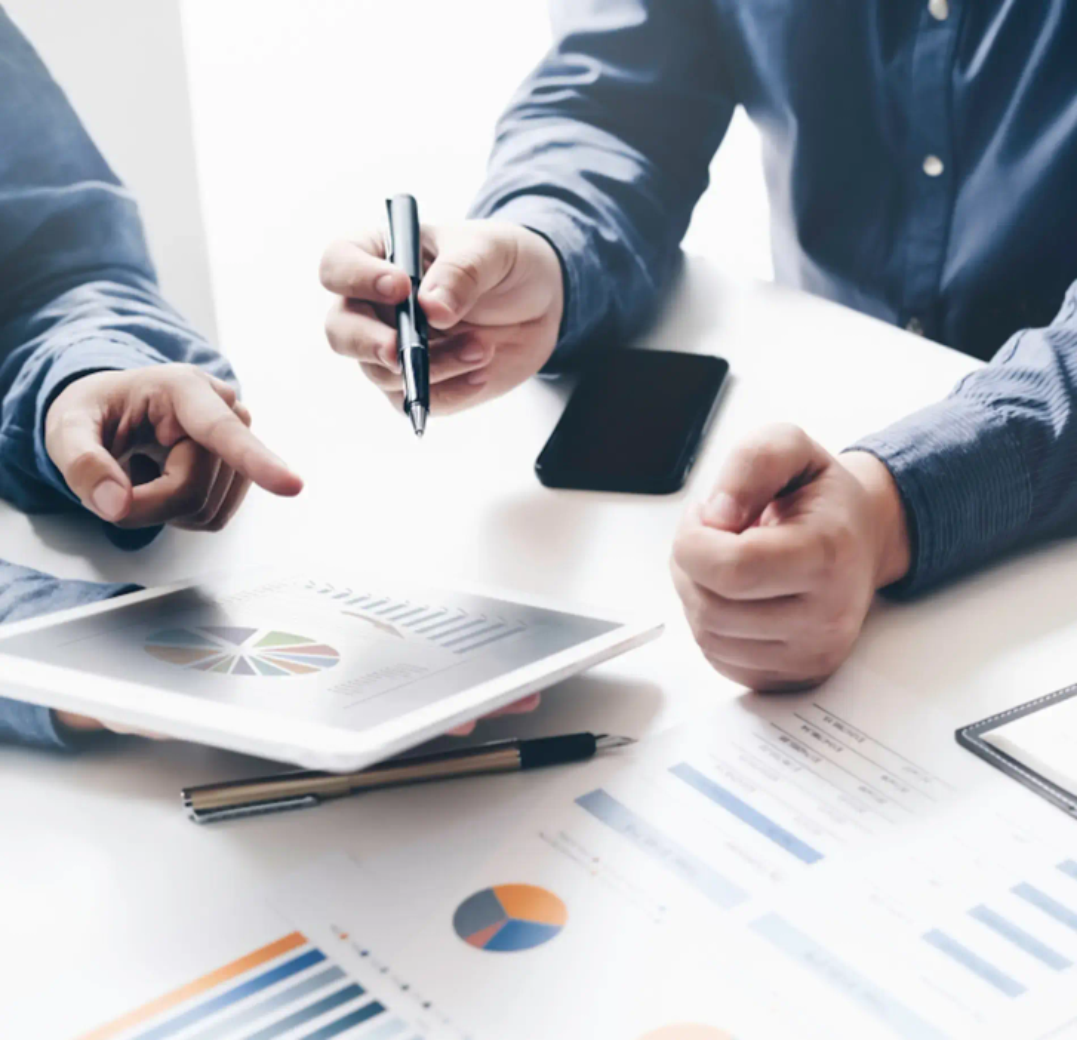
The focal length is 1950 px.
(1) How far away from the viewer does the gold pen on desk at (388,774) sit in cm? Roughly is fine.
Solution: 61
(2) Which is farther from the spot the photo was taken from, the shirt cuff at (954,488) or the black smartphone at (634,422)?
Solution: black smartphone
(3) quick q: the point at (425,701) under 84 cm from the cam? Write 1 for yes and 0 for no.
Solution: 1
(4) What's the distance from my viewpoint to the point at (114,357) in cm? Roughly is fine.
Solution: 84
